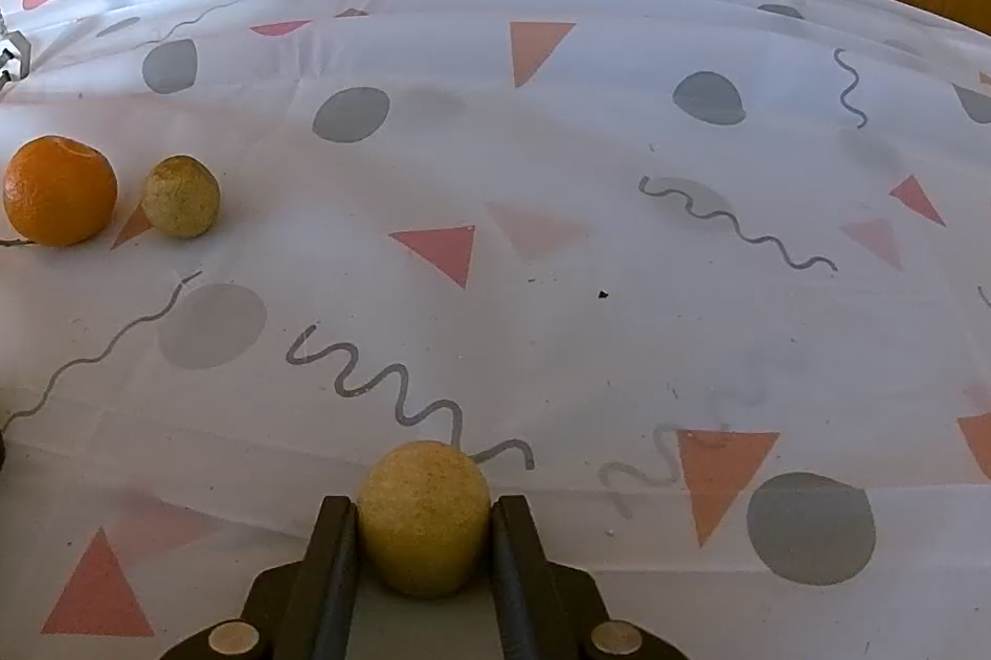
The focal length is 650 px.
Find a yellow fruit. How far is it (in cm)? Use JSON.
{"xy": [422, 503], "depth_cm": 10.9}
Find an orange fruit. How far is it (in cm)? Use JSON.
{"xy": [61, 182], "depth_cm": 17.6}
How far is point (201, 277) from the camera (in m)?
0.178
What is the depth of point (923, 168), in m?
0.193
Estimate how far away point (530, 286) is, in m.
0.168
